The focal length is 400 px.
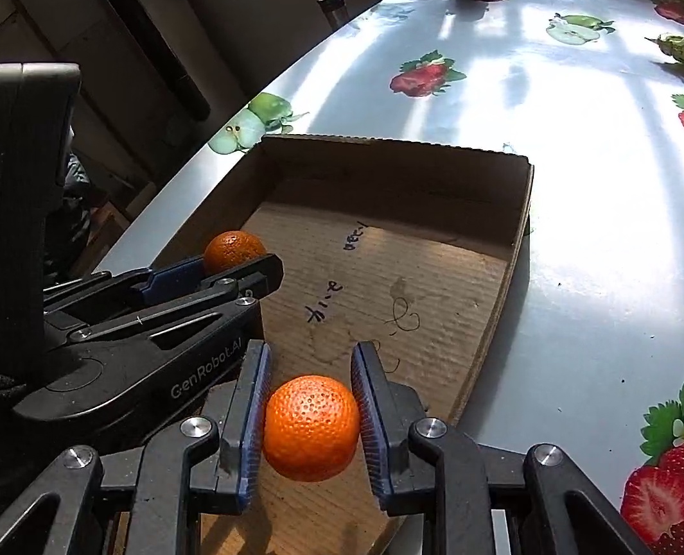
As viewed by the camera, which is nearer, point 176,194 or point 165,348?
point 165,348

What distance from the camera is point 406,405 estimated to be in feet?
0.300

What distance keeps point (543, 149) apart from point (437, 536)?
24.5 centimetres

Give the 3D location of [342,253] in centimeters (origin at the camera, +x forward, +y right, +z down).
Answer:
(23.4, 0.0, -1.4)

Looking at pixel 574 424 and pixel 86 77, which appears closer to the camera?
pixel 574 424

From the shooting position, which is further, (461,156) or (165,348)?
(461,156)

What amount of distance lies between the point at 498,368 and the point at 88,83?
6.365 feet

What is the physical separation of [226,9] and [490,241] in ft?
6.079

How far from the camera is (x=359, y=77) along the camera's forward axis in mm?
366

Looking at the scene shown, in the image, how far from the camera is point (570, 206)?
0.198 m

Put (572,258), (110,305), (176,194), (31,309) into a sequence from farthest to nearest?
1. (176,194)
2. (572,258)
3. (110,305)
4. (31,309)

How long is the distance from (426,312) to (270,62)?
72.31 inches

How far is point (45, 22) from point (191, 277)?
185.8 centimetres

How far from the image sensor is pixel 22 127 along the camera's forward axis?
0.199 feet

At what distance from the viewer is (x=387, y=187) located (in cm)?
24.8

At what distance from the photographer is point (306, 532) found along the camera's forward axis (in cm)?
14.8

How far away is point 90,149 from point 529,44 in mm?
1893

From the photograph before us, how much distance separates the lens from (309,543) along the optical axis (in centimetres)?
14.5

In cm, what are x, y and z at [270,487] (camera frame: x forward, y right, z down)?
(16.5, -3.2, 10.0)

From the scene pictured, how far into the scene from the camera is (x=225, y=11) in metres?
1.483

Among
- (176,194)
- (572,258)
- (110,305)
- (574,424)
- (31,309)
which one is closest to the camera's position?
(31,309)

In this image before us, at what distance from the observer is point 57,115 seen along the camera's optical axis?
67 millimetres

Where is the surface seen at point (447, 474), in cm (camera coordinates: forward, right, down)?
(6.7, 2.1, 3.8)
